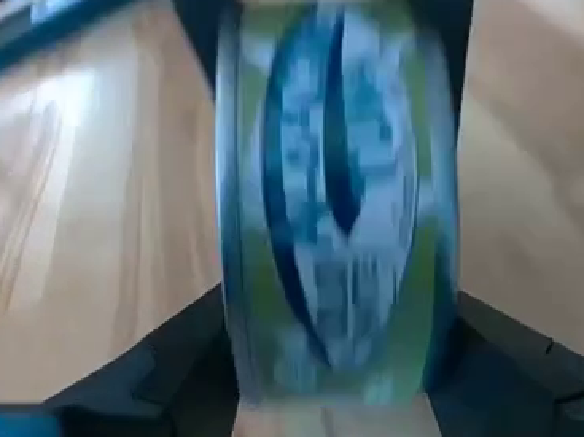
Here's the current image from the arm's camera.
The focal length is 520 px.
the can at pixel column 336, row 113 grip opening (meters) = 0.03
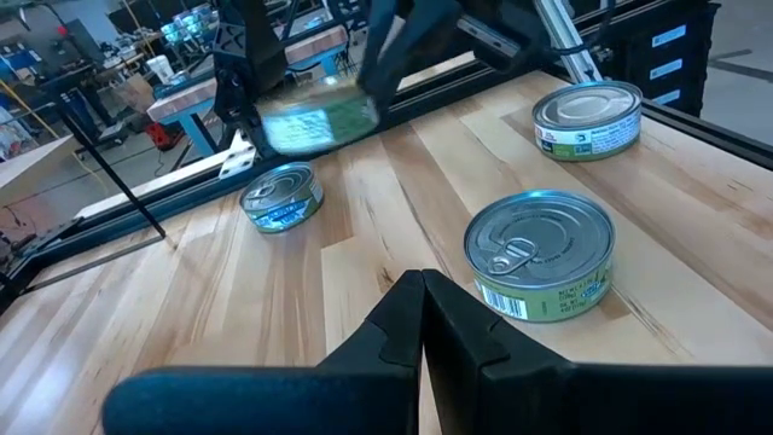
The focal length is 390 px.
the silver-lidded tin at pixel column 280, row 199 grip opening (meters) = 0.08
